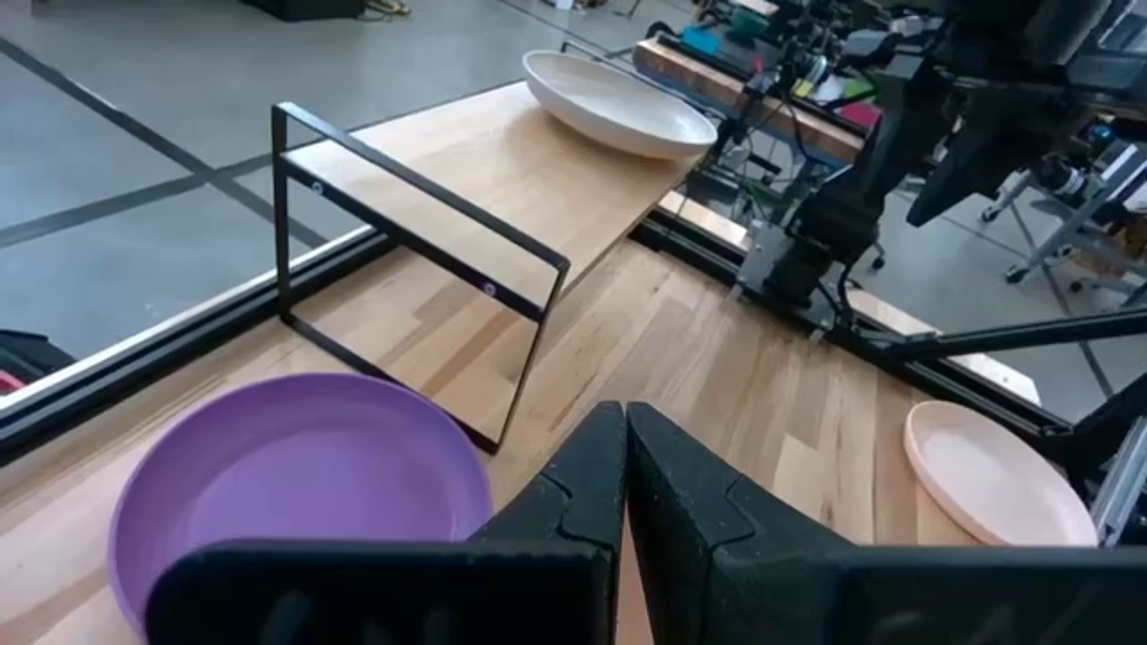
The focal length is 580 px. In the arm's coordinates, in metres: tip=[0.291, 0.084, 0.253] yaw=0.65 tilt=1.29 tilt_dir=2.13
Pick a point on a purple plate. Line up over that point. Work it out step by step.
Purple plate: pixel (319, 455)
Where the gripper would land: below the image
Gap right in the image ≈ -0.106 m
Gap up in the image ≈ 0.173 m
Image right, in the arm's axes = (cos(yaw), sin(yaw)) = (cos(0.65), sin(0.65)) = (0.796, 0.605)
Image up, in the arm's axes = (-sin(yaw), cos(yaw)) = (-0.605, 0.796)
Move = gap right × image right + gap up × image up = -0.106 × (0.796, 0.605) + 0.173 × (-0.605, 0.796) = (-0.189, 0.074) m
New position = tip + move = (0.291, 0.084) + (-0.189, 0.074) = (0.102, 0.158) m
Distance to move = √((-0.189)² + 0.074²) = 0.203 m
Lined up before the move (within 0.02 m)? 0.203 ≥ 0.02, so no
